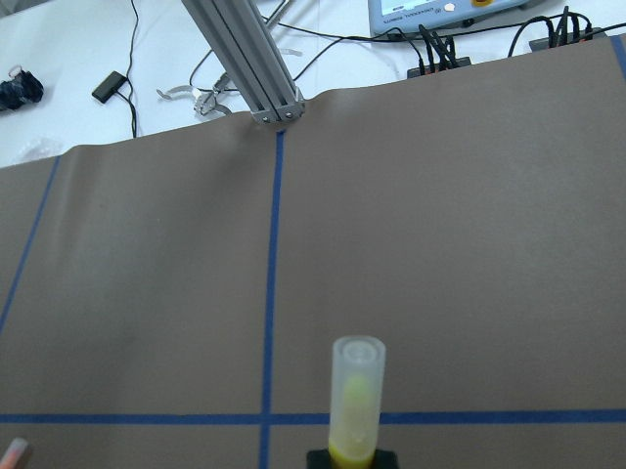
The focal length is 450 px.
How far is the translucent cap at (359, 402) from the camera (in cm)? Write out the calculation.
True size ≈ 1.7 cm
Endpoints: (330, 401), (379, 403)
Apparent size = √((379 − 330)² + (403 − 401)²) = 49 px
Depth = focal length × true size / apparent size = 450 × 1.7 / 49 = 15.6 cm
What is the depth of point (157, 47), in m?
1.042
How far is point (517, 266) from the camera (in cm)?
42.3
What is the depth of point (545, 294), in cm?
40.2
